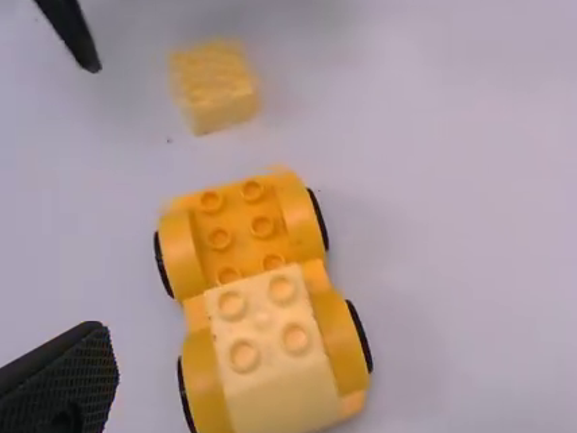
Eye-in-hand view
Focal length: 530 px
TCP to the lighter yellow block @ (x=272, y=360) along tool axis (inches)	2
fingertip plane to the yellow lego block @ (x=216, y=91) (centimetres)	15
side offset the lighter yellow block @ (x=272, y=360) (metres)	0.03 left
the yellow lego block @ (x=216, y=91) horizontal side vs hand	left
